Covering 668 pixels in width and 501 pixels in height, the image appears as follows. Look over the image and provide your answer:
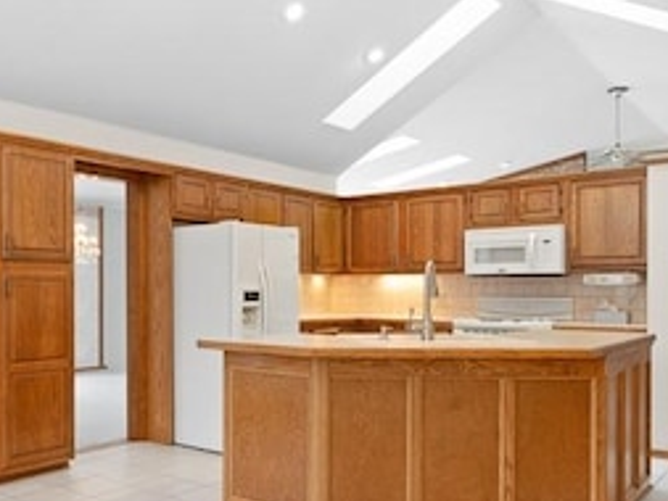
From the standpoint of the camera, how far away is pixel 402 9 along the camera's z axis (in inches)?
230

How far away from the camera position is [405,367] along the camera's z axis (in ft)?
12.5

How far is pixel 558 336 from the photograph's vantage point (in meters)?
4.80

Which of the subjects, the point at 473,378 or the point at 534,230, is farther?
the point at 534,230

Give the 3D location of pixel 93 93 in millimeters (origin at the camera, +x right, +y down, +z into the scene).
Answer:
(-1641, -1079, 5027)

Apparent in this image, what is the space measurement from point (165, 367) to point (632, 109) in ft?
22.7

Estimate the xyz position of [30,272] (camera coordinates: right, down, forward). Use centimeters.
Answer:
(-194, 14, 458)

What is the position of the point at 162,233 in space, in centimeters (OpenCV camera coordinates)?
(-137, -14, 591)

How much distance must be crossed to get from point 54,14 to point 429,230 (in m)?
4.36

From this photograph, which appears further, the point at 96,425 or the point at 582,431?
the point at 96,425

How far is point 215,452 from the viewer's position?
5.58 metres

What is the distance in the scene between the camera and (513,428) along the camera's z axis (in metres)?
3.87

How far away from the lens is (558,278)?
23.6 ft

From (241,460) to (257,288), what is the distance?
2.05 metres

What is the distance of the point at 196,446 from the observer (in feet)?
18.7

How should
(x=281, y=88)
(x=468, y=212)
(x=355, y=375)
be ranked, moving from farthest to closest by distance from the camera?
(x=468, y=212), (x=281, y=88), (x=355, y=375)

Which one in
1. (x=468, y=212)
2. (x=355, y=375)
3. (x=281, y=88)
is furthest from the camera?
(x=468, y=212)

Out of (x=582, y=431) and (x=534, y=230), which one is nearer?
(x=582, y=431)

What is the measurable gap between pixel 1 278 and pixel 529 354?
2.96m

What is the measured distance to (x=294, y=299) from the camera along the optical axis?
636 cm

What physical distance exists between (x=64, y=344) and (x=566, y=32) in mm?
4935

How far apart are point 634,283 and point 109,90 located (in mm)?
4420

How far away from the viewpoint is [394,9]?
580 centimetres
